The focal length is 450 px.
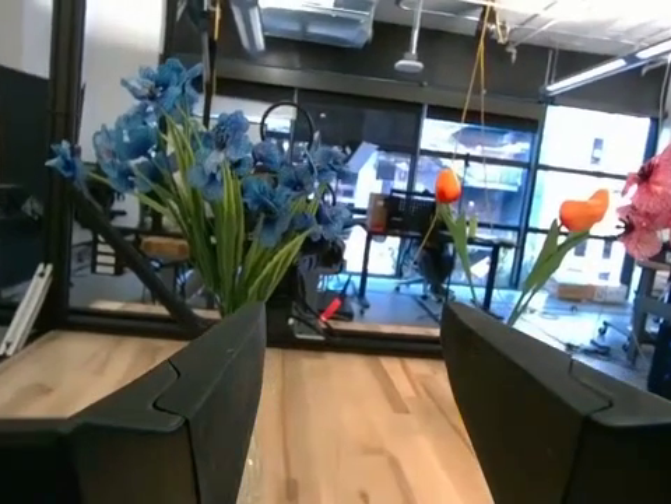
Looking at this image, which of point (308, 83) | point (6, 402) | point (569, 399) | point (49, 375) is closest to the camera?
point (569, 399)

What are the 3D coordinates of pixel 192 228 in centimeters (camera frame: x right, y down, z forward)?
(-10.7, -1.7, 33.5)

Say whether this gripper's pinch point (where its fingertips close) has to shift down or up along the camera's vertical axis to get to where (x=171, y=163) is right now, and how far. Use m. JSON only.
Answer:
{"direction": "up", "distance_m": 0.083}

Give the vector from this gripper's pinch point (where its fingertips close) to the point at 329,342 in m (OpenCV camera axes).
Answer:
(-0.018, 0.133, 0.655)

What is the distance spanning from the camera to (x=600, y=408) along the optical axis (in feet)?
0.201

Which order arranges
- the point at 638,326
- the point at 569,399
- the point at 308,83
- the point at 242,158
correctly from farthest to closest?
1. the point at 308,83
2. the point at 638,326
3. the point at 242,158
4. the point at 569,399

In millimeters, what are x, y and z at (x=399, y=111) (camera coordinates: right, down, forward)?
(616, -1374, 4445)

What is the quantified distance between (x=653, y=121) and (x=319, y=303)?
203.81 inches

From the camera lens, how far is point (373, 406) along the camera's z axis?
0.563m

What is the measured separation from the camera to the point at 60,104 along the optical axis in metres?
0.662

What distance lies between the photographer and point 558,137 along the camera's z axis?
4.583 m

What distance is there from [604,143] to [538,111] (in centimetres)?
76.3

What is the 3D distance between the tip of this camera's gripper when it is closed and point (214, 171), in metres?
0.233

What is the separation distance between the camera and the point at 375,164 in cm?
438.8

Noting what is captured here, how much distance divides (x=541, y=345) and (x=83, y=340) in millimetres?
699

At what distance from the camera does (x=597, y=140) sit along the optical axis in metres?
4.604

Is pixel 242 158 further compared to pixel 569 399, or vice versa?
pixel 242 158

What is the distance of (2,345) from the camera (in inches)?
24.27

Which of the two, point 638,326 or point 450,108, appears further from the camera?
point 450,108

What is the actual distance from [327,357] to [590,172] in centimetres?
480.3

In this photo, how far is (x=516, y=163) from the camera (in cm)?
455.4

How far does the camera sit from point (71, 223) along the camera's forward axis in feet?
2.297

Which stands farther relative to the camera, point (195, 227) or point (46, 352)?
point (46, 352)

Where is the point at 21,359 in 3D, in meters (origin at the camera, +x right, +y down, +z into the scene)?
(-0.399, 0.136, 0.560)

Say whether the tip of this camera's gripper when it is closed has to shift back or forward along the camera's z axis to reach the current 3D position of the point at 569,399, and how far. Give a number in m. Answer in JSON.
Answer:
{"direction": "back", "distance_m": 0.046}

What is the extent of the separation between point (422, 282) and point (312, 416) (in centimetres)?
373.5

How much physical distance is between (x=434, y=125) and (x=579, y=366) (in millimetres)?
4662
